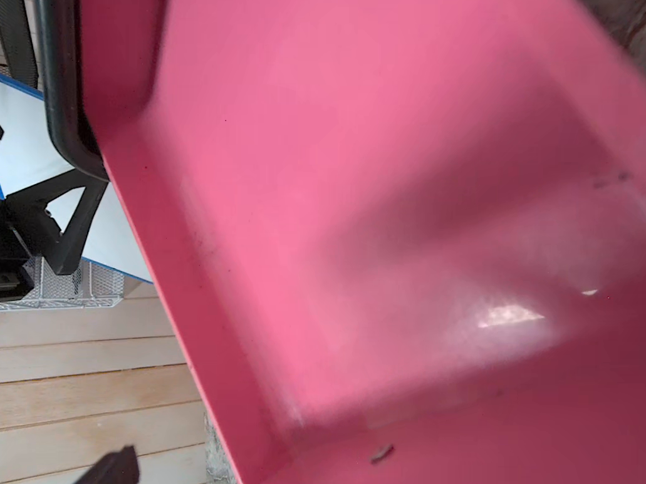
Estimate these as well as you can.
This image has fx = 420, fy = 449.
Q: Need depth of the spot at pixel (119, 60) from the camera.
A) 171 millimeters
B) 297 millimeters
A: A) 171 millimeters
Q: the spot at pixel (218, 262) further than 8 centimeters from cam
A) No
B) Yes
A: B) Yes
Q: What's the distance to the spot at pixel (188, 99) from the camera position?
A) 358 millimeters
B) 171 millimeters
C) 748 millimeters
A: B) 171 millimeters
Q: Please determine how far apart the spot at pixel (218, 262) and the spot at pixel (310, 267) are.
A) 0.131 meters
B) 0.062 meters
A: B) 0.062 meters
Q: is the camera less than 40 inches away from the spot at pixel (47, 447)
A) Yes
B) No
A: A) Yes
